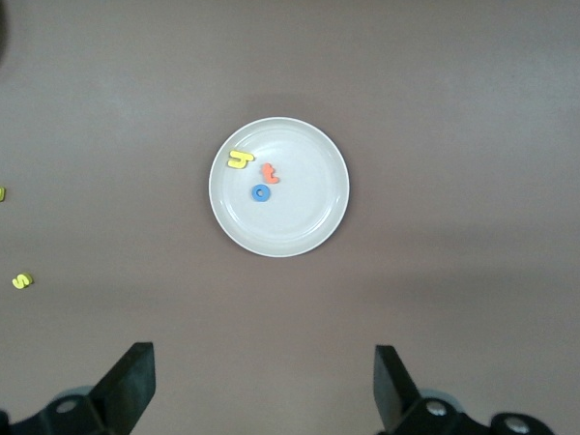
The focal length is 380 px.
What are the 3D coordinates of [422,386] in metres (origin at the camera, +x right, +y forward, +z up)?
(0.215, 0.600, -0.273)

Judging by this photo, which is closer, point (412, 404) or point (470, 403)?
point (412, 404)

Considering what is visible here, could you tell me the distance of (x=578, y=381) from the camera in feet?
1.94

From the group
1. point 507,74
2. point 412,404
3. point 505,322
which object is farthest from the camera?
point 505,322

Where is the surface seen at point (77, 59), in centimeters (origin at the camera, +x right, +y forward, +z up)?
(-30.1, 52.8, 22.5)

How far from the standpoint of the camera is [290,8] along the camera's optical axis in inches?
20.10

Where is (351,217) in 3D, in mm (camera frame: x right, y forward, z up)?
(91, 558, -1)

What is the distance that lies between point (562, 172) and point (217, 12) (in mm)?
545

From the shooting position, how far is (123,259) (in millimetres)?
578

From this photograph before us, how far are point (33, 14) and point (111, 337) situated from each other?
490 millimetres

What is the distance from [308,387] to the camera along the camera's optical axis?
60.7cm

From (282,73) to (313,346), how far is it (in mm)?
416

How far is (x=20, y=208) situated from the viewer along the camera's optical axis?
0.57 metres

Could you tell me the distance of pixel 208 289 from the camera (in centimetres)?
58.3

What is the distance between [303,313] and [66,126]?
45.1 centimetres

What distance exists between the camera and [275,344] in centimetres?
59.6

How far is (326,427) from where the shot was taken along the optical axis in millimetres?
618

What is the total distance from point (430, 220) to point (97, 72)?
530 millimetres

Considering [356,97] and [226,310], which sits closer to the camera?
[356,97]

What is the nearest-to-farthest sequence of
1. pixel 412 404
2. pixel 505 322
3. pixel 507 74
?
1. pixel 412 404
2. pixel 507 74
3. pixel 505 322

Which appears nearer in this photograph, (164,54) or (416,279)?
(164,54)

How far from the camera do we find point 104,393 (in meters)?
0.11

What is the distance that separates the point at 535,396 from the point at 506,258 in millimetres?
240
